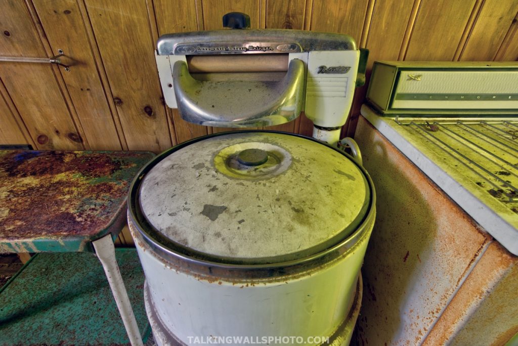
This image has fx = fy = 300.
(1) For this image, is pixel (46, 220) less than 16 inches away from the camera? True or false?
Solution: False.
(2) Please report the distance between the lens and pixel (86, 13).
Solution: In camera coordinates, pixel (86, 13) has a depth of 37.5 inches.
(3) Checking: how far is the washing machine lid at (253, 198) from pixel (86, 13)?
Solution: The distance from the washing machine lid at (253, 198) to pixel (86, 13) is 32.7 inches.
(4) Looking at this photo, what's the depth of the green lid center cap at (253, 157)?
Solution: The camera depth at the green lid center cap at (253, 157) is 30.8 inches.
(5) What's the 3D distance pixel (305, 73) to the green lid center cap at (253, 157)?
Solution: From pixel (305, 73) to the green lid center cap at (253, 157) it is 10.6 inches.
